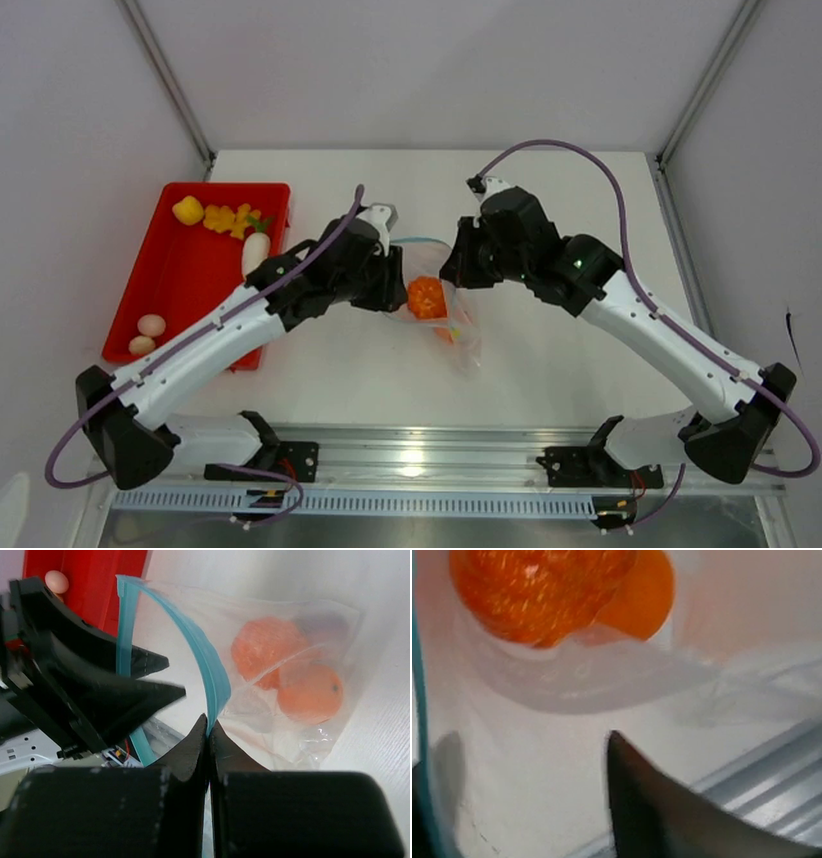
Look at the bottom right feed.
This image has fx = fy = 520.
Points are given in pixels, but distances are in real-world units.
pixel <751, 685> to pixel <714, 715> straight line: 42mm
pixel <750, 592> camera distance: 428mm
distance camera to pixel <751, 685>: 442mm
